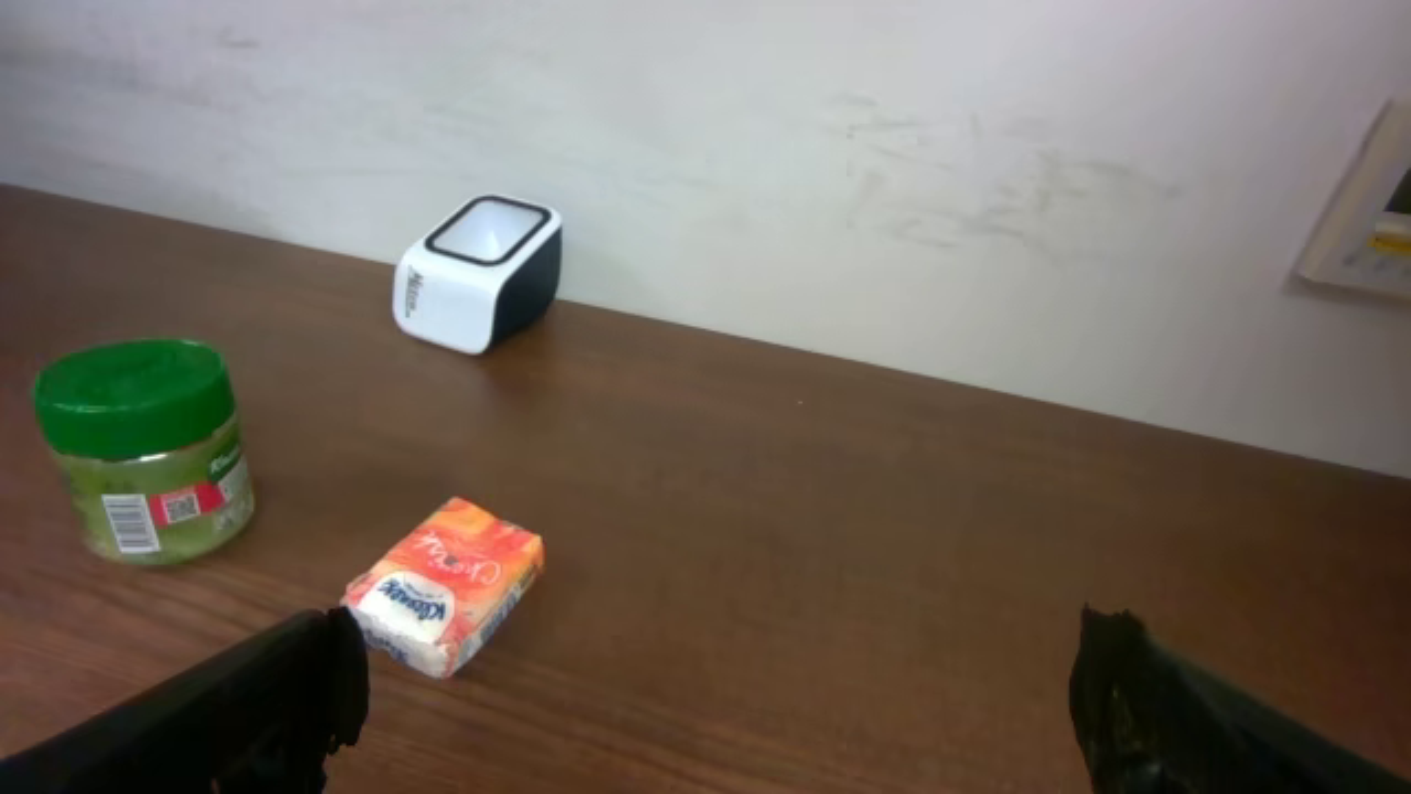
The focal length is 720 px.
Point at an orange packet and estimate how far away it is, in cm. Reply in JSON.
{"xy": [433, 598], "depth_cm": 29.2}
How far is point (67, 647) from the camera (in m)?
0.28
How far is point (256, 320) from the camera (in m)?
0.55
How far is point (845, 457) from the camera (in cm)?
48.7
